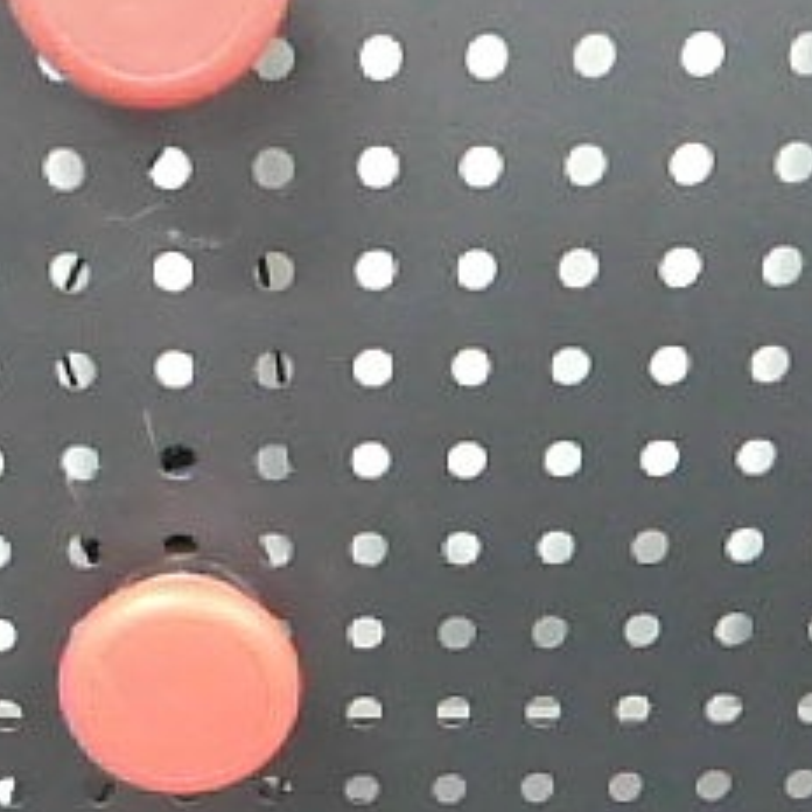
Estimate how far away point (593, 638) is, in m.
0.295
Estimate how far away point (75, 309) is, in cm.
27.1
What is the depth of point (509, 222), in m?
0.265
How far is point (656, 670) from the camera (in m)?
0.298
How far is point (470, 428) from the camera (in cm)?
27.9
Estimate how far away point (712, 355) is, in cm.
27.4
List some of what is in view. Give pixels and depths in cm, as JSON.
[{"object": "black perforated pegboard panel", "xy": [792, 411], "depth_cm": 27.9}]
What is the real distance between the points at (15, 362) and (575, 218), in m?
0.090
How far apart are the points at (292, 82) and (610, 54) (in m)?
0.047
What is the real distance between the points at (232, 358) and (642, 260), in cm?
6.6
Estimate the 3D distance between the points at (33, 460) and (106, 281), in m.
0.032
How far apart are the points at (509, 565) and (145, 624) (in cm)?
6.4
